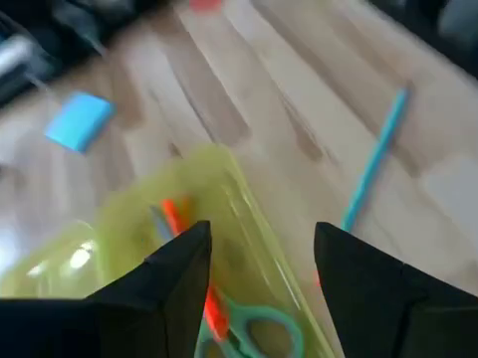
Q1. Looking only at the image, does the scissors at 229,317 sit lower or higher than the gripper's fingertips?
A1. Lower

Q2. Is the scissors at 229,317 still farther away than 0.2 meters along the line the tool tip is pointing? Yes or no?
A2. No

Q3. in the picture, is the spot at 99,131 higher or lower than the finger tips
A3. Higher

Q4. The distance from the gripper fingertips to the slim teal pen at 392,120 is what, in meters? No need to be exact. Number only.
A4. 0.22

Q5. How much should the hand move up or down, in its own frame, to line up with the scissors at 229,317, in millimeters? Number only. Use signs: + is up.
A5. -123

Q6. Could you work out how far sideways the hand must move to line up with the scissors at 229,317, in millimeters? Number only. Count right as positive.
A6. -18

